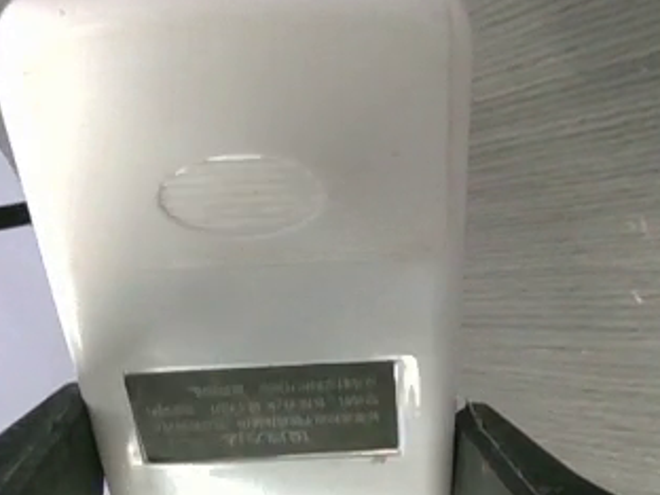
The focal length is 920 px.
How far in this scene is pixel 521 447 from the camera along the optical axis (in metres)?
0.12

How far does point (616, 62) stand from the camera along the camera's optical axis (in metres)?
0.21

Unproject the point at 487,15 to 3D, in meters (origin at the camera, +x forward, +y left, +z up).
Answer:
(0.229, -0.038, 0.056)

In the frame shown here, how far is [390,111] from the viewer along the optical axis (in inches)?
4.05

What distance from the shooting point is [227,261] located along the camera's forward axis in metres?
0.11

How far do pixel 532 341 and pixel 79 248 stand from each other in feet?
0.66

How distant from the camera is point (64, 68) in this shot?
10.0 centimetres

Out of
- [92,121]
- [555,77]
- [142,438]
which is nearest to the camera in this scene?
[92,121]

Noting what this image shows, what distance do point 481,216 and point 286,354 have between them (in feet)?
0.54

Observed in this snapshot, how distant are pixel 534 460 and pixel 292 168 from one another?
46 mm

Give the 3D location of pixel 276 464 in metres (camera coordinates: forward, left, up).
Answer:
(0.129, 0.008, -0.031)

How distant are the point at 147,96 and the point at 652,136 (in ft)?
0.47

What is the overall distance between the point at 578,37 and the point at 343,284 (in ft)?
0.41

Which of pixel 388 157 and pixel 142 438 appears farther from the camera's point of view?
pixel 142 438

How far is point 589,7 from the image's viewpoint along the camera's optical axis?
206 millimetres

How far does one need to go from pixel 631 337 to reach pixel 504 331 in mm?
50

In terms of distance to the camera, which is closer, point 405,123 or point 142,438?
point 405,123

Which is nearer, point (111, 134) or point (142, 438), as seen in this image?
point (111, 134)

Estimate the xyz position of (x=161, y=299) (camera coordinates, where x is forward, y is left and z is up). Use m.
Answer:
(0.115, 0.021, -0.007)

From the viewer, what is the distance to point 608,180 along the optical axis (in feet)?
0.75

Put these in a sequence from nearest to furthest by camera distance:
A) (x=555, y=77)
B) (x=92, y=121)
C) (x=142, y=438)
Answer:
(x=92, y=121), (x=142, y=438), (x=555, y=77)

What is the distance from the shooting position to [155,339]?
0.12 m

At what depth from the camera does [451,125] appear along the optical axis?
0.10m
